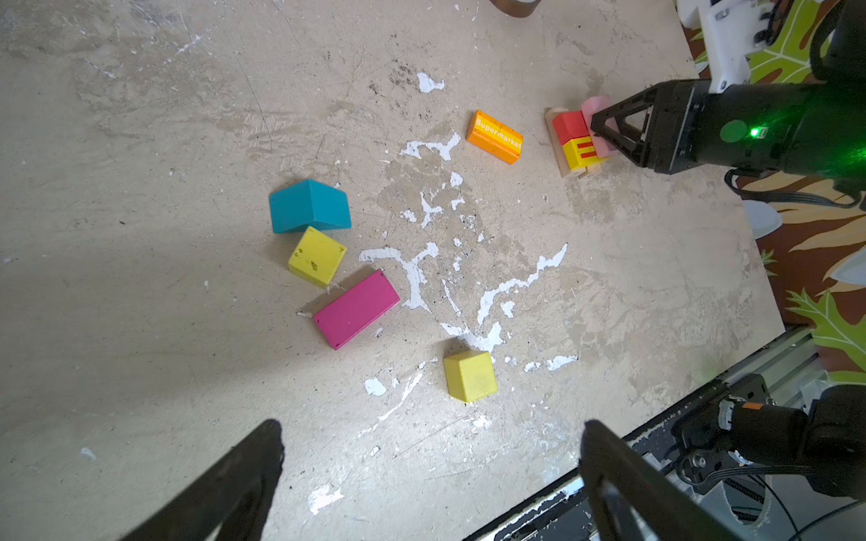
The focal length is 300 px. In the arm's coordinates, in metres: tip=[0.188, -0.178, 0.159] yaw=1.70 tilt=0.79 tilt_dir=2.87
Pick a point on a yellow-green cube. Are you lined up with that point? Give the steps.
Yellow-green cube: pixel (316, 255)
Spot straight below the gripper: (354, 388)
Error right in the picture ≈ -0.035 m
Error up in the picture ≈ 0.085 m
Picture right, in the arm's axes = (cos(yaw), sin(yaw)) = (cos(1.70), sin(1.70)) = (-0.129, 0.992)
Picture up, in the arm's axes = (-sin(yaw), cos(yaw)) = (-0.992, -0.129)
Move = error right × picture right + error up × picture up = -0.035 × (-0.129, 0.992) + 0.085 × (-0.992, -0.129) = (-0.080, -0.046) m
Target = tip + move = (0.188, -0.178) + (-0.080, -0.046) = (0.108, -0.224) m
Distance to move = √((-0.080)² + (-0.046)²) = 0.092 m
Lined up (within 0.02 m)? 0.092 ≥ 0.02, so no
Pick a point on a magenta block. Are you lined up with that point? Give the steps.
Magenta block: pixel (356, 309)
Spot straight below the gripper: (354, 388)
Error right in the picture ≈ -0.003 m
Error up in the picture ≈ 0.054 m
Picture right, in the arm's axes = (cos(yaw), sin(yaw)) = (cos(1.70), sin(1.70)) = (-0.129, 0.992)
Picture up, in the arm's axes = (-sin(yaw), cos(yaw)) = (-0.992, -0.129)
Move = error right × picture right + error up × picture up = -0.003 × (-0.129, 0.992) + 0.054 × (-0.992, -0.129) = (-0.053, -0.010) m
Target = tip + move = (0.188, -0.178) + (-0.053, -0.010) = (0.135, -0.188) m
Distance to move = √((-0.053)² + (-0.010)²) = 0.054 m
Lined up (within 0.02 m)? 0.054 ≥ 0.02, so no
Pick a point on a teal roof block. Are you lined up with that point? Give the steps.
Teal roof block: pixel (309, 206)
Spot straight below the gripper: (354, 388)
Error right in the picture ≈ -0.042 m
Error up in the picture ≈ 0.118 m
Picture right, in the arm's axes = (cos(yaw), sin(yaw)) = (cos(1.70), sin(1.70)) = (-0.129, 0.992)
Picture up, in the arm's axes = (-sin(yaw), cos(yaw)) = (-0.992, -0.129)
Move = error right × picture right + error up × picture up = -0.042 × (-0.129, 0.992) + 0.118 × (-0.992, -0.129) = (-0.112, -0.057) m
Target = tip + move = (0.188, -0.178) + (-0.112, -0.057) = (0.076, -0.235) m
Distance to move = √((-0.112)² + (-0.057)²) = 0.126 m
Lined up (within 0.02 m)? 0.126 ≥ 0.02, so no
